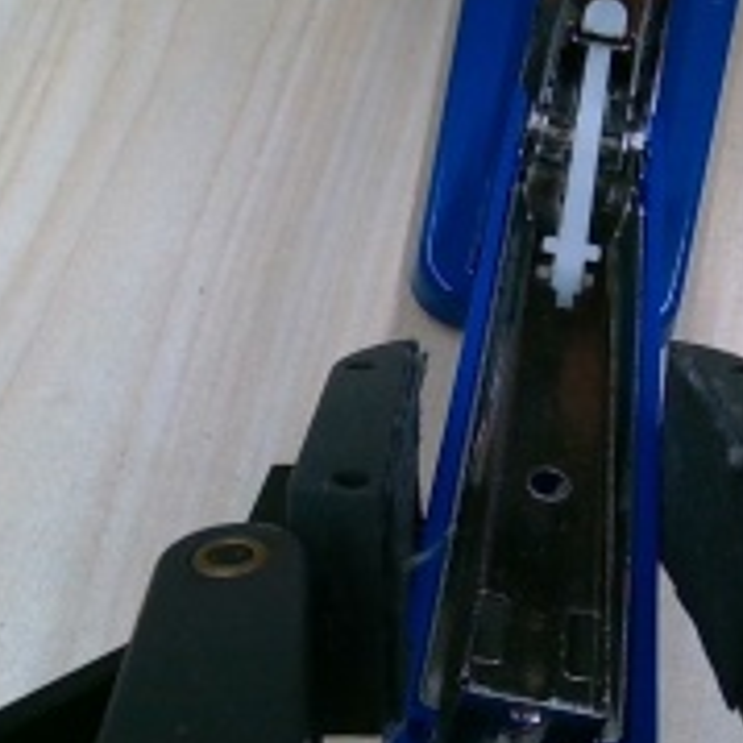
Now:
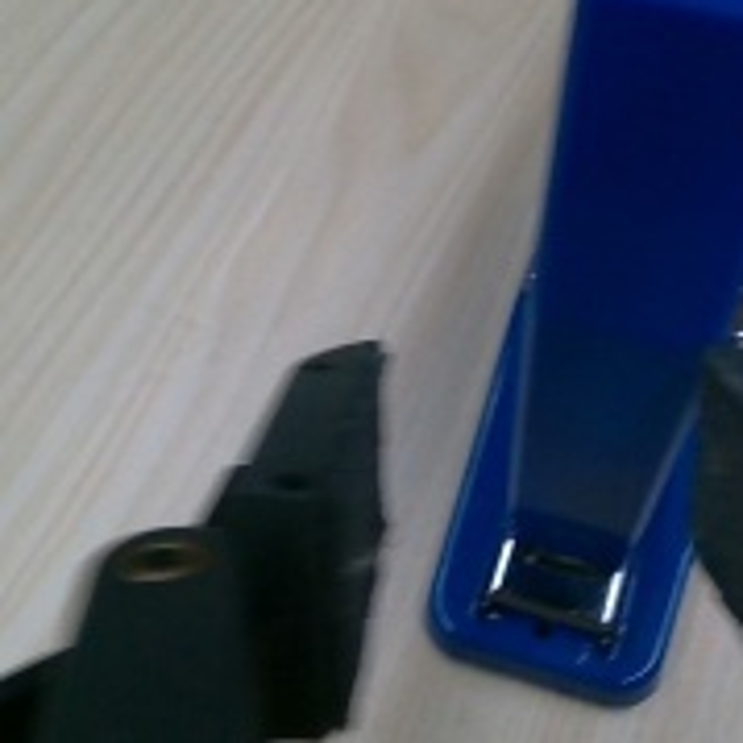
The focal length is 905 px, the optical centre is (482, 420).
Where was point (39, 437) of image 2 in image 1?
out of view
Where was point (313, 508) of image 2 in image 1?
on the gripper
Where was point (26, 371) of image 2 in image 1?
out of view
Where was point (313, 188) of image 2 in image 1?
out of view
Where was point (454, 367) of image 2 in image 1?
[406, 24]
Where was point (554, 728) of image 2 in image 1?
hidden
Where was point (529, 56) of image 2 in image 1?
out of view
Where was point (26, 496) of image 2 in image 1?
out of view
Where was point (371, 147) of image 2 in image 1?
out of view
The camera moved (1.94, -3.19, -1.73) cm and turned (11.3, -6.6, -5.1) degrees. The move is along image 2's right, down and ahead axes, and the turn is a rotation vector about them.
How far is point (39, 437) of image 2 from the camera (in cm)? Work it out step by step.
Match in image 1: out of view, so can't triangulate
Depth ~ 21.1 cm
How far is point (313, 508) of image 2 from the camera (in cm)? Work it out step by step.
Match in image 1: it moves with the camera, so can't triangulate
Depth ~ 7.5 cm
